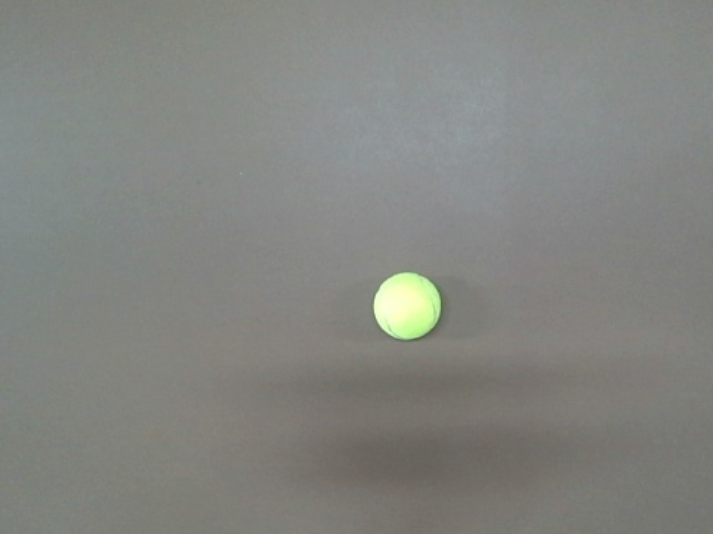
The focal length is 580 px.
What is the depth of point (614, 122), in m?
0.55
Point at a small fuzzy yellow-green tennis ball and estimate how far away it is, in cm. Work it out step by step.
Pixel: (406, 306)
Endpoints: (373, 306), (440, 306)
Span in the image = 440 - 373 = 67 px
True span: about 6.5 cm
Depth = focal length * true span / span in the image = 580 * 6.5 / 67 = 56.3 cm
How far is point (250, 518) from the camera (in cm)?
66.1
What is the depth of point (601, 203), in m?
0.57
